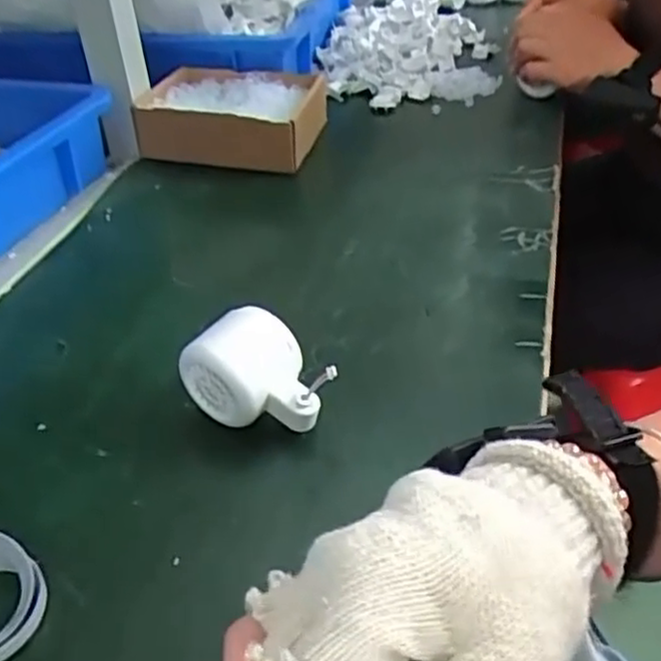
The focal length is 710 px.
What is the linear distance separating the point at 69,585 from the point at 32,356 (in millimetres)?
199

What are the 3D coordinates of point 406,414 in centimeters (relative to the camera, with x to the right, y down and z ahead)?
(4.7, 5.2, 43.7)

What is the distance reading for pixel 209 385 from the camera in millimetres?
413

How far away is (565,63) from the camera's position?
0.778 meters

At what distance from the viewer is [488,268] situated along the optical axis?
54.5cm

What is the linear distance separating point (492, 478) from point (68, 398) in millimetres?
317

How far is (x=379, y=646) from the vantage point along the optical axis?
202 mm

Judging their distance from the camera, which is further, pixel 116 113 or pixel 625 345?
pixel 625 345

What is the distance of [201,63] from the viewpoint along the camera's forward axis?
0.801m

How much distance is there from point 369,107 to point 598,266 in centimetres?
31.8

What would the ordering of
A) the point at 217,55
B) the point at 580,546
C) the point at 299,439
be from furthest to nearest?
the point at 217,55 > the point at 299,439 > the point at 580,546

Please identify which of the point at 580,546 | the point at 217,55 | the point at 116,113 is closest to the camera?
the point at 580,546

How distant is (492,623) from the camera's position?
20.5 centimetres

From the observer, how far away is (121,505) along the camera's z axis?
392 millimetres

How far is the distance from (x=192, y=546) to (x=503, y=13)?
1.132m

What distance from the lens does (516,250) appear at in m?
0.559

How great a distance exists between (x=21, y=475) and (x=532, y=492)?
30.4 cm

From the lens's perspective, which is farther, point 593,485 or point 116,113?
point 116,113

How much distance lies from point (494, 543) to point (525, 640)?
1.11 inches

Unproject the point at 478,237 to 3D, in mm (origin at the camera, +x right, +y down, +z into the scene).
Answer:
(122, -77, 581)

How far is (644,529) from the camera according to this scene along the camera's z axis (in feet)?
0.881

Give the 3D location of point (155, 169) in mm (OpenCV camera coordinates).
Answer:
(-175, -161, 708)

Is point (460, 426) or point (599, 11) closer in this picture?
point (460, 426)
